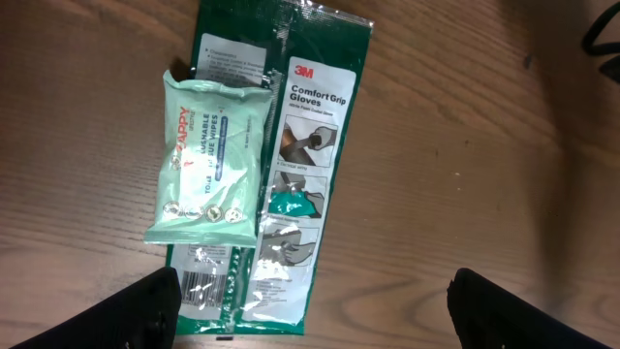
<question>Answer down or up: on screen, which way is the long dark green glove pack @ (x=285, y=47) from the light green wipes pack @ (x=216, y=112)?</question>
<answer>up</answer>
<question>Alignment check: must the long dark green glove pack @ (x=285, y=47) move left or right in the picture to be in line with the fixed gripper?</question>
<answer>right</answer>
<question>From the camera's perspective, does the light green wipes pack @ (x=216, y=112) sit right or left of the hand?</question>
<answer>left</answer>
